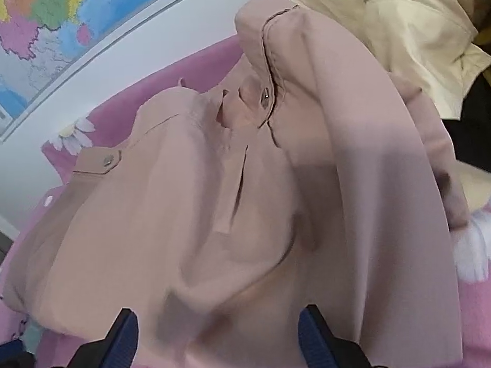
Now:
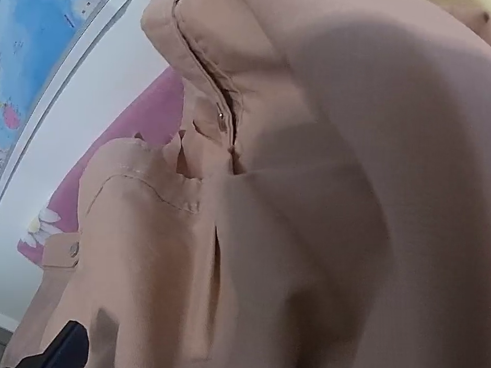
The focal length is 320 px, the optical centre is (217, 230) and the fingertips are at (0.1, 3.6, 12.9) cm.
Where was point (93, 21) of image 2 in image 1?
out of view
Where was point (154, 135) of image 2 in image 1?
[200, 86]
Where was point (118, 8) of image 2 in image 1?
out of view
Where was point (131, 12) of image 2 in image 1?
out of view
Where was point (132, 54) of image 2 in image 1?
[204, 20]
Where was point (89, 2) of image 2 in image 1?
out of view
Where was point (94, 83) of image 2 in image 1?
[165, 31]
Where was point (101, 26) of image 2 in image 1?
out of view
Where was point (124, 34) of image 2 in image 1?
[204, 3]
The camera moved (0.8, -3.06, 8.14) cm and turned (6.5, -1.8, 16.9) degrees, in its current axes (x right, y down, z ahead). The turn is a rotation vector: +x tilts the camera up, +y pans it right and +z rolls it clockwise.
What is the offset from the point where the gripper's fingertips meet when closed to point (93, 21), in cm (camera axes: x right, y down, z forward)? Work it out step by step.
Same point in image 1: out of view, so can't triangulate
Estimated depth ≈ 22.0 cm
Right of the camera ≈ -10.8 cm
Down from the camera ≈ -18.3 cm
Offset = (right, down, depth) - fingertips = (-10.8, -18.3, 22.0) - (0.1, 3.6, 12.9) = (-10.9, -21.9, 9.1) cm
If I closed now, would that point be between the fingertips? no
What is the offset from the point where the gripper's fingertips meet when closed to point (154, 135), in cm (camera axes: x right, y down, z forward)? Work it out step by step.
Same point in image 1: (200, 86)
Lens distortion: too large to triangulate
Estimated depth ≈ 30.3 cm
Right of the camera ≈ -6.2 cm
Down from the camera ≈ -9.4 cm
Offset = (right, down, depth) - fingertips = (-6.2, -9.4, 30.3) - (0.1, 3.6, 12.9) = (-6.3, -13.0, 17.4) cm
If I closed now, would that point be between the fingertips? no
